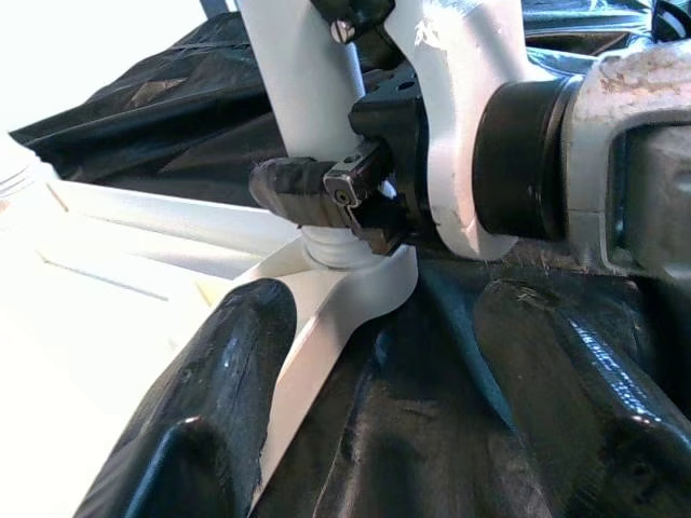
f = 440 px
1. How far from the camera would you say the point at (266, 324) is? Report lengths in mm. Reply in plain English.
Measured from the camera, the point at (266, 324) is 82mm away.
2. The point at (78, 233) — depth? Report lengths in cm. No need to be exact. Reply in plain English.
The camera is separated from the point at (78, 233) by 30cm.
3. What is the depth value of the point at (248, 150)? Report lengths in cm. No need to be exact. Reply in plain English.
Along the camera's viewing axis, the point at (248, 150) is 35cm out.
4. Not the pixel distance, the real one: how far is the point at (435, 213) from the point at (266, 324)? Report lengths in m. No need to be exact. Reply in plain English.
Going straight from the point at (435, 213) to the point at (266, 324) covers 0.06m.
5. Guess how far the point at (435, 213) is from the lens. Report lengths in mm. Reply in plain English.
In this image, the depth of the point at (435, 213) is roughly 118mm.
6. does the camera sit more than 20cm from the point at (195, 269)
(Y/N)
Y
